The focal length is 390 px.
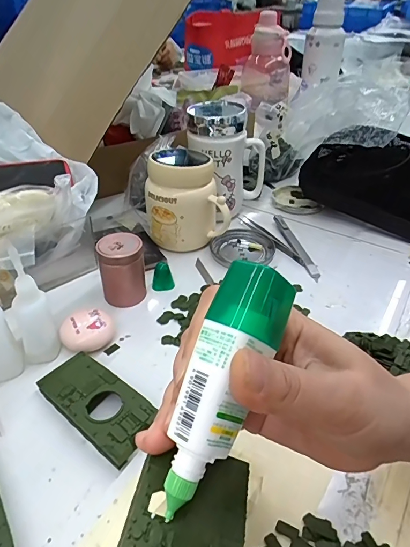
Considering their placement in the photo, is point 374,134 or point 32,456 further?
point 374,134

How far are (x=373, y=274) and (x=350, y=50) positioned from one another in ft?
5.220

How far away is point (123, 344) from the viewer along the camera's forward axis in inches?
14.55

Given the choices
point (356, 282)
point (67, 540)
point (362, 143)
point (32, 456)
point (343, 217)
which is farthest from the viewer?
point (343, 217)

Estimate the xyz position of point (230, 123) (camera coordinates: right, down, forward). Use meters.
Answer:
(0.031, -0.184, 0.480)

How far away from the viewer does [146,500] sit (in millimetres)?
154

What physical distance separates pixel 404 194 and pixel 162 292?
34.5cm

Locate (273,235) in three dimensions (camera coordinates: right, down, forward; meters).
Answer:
(0.089, -0.050, 0.511)

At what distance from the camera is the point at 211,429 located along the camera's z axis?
0.143 m

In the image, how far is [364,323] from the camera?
0.398 meters

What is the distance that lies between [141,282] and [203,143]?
192 millimetres

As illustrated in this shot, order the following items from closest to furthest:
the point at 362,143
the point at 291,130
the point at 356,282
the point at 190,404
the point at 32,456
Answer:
the point at 190,404
the point at 32,456
the point at 356,282
the point at 362,143
the point at 291,130

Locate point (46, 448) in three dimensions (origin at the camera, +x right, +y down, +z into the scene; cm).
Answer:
(-11.6, 12.8, 28.8)

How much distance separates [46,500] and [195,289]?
237 millimetres

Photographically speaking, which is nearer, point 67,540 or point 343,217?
point 67,540

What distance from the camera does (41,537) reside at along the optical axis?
0.803 feet

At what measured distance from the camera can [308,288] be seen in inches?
17.13

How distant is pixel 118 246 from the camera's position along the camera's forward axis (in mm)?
383

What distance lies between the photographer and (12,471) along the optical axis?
27.5 cm

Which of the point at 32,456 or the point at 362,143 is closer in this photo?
the point at 32,456

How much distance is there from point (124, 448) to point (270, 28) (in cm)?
80.6

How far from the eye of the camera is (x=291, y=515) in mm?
254

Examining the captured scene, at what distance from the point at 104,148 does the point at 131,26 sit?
16.2cm
